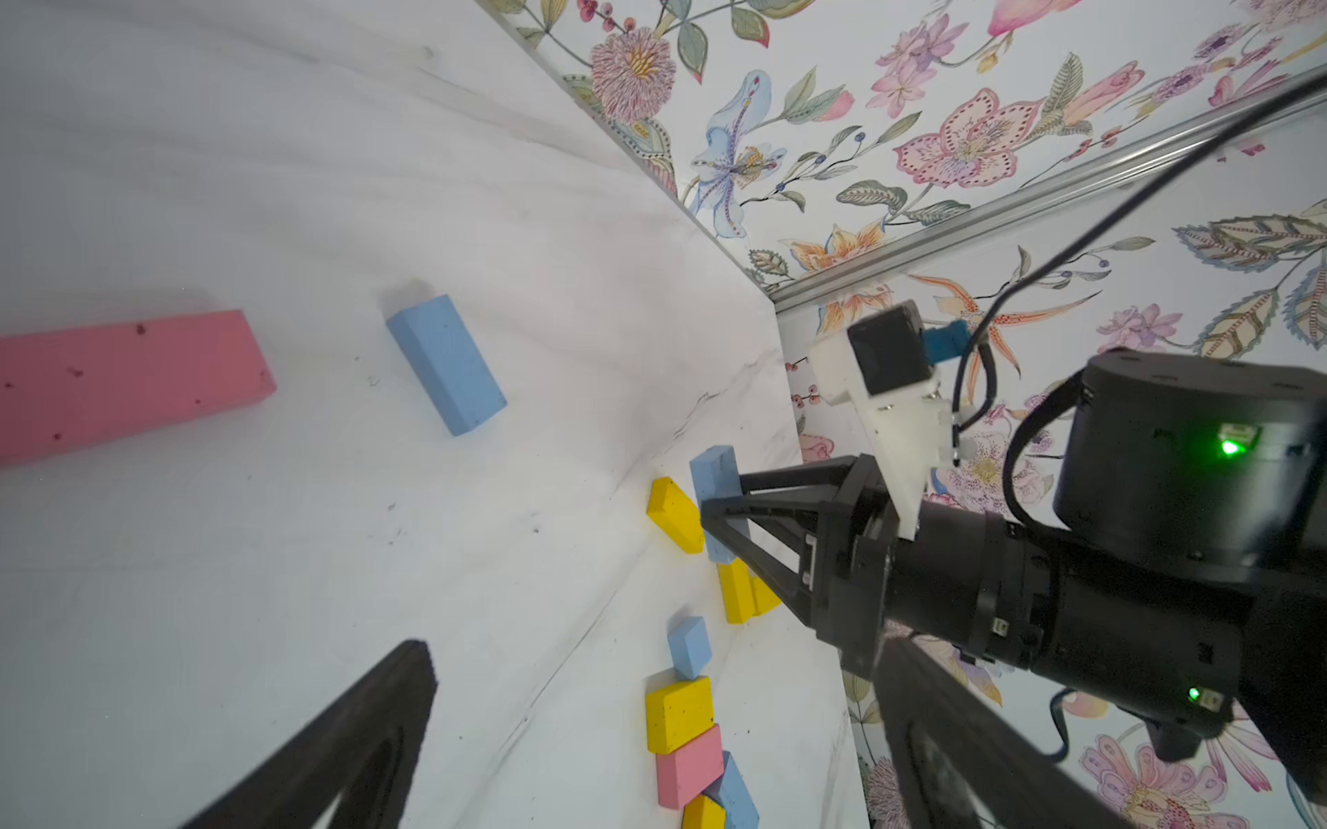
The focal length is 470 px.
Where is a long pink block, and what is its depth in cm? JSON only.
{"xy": [123, 381], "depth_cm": 13.3}
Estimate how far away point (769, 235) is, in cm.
70.9
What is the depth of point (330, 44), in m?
0.228
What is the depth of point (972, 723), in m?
0.071
